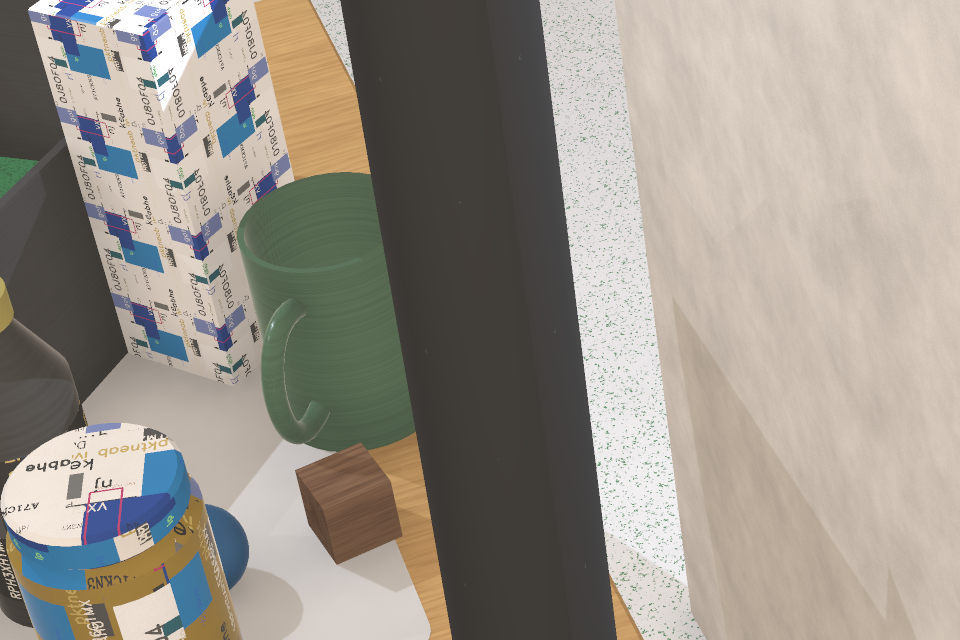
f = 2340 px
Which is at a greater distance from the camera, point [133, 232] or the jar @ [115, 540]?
point [133, 232]

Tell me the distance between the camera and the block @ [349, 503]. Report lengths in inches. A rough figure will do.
38

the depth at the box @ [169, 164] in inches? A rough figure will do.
40

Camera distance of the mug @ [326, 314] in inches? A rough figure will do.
39

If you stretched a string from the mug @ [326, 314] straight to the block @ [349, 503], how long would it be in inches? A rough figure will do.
3

